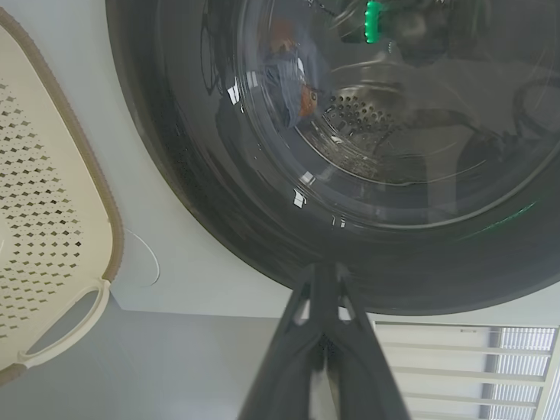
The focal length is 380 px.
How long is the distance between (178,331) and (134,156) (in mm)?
419

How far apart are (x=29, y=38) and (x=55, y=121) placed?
0.08 meters

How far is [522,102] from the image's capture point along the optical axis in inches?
11.04

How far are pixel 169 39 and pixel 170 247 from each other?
0.833 ft

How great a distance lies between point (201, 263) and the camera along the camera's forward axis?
47.6 cm

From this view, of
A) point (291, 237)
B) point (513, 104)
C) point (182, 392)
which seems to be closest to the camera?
point (513, 104)

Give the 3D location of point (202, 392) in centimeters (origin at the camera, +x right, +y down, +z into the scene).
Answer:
(-15.3, 37.0, 78.0)

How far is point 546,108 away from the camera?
10.73 inches

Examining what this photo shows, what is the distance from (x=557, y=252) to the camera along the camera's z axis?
0.30 meters

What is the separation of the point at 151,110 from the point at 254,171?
0.333 feet

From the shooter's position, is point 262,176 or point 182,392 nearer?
point 262,176

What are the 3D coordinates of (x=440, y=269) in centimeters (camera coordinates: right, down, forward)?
(15.9, 6.0, 35.1)

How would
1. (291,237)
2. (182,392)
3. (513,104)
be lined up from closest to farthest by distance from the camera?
(513,104)
(291,237)
(182,392)

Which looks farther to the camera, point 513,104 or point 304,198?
point 304,198

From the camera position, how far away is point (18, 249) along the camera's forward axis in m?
0.46

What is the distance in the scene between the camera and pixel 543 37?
0.26 metres

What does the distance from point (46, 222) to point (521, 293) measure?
1.654 feet

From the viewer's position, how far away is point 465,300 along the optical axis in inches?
13.72

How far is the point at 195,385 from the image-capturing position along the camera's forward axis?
2.504ft

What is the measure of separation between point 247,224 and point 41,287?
23.1cm

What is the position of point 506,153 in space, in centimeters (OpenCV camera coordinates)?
(19.9, -4.9, 30.2)

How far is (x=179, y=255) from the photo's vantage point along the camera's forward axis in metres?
0.48
